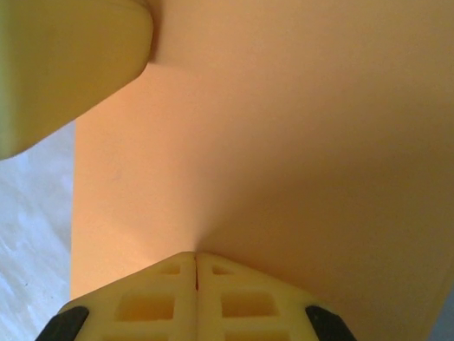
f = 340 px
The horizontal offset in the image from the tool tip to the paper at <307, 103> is 0.9 inches to the right.
